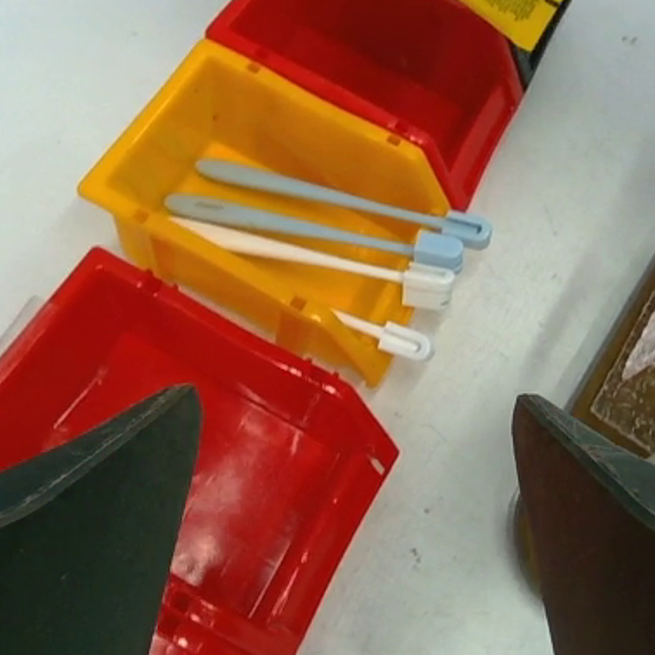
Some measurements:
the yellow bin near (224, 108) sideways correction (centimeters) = left by 9
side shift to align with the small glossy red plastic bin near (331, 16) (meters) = left by 0.03
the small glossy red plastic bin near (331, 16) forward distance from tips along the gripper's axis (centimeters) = 39
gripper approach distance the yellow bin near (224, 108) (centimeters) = 28
